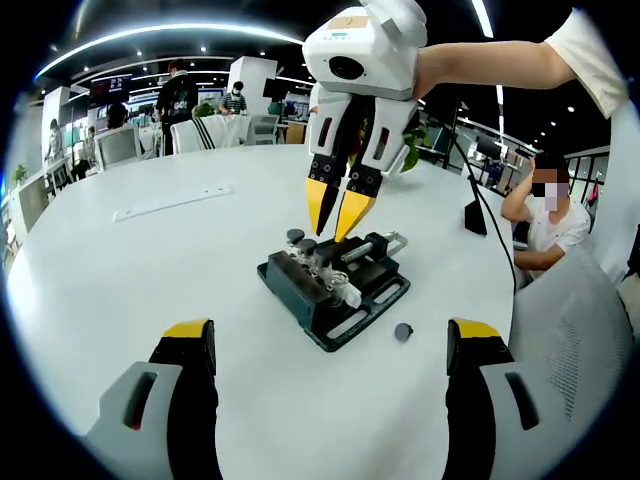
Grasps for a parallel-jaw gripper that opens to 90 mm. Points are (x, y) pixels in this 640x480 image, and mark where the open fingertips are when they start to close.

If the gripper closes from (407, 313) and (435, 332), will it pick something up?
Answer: No

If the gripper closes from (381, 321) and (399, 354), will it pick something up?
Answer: No

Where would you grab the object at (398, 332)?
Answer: [[387, 322], [417, 343]]

